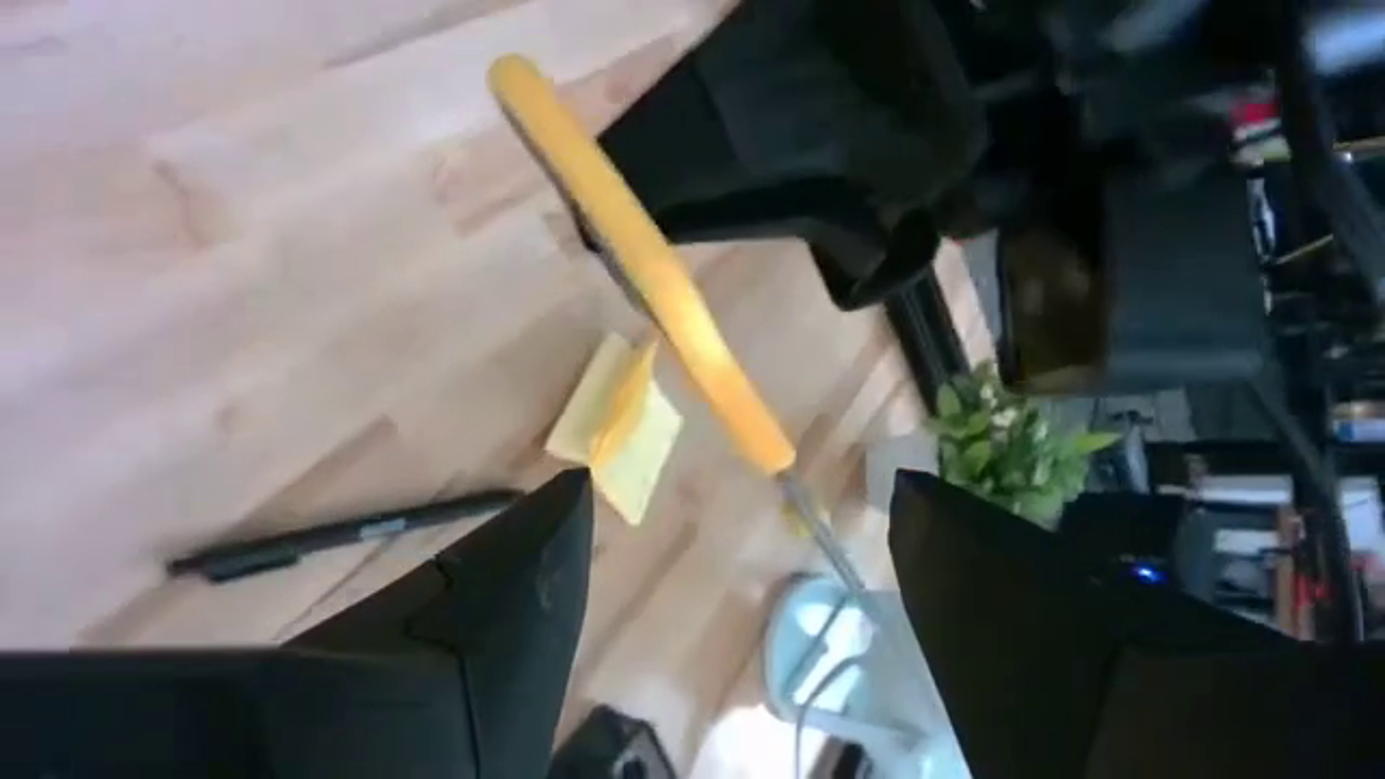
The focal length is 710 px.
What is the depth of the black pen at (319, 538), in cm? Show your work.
Real size ≈ 13.4 cm
Edge pixels: (175, 575), (513, 490)
Apparent size = √((513 - 175)² + (575 - 490)²) = 349 px
Depth = focal length × real size / apparent size = 710 × 13.4 / 349 = 27.3 cm
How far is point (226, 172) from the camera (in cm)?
26.7
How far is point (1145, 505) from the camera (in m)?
3.233
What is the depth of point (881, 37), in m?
0.131
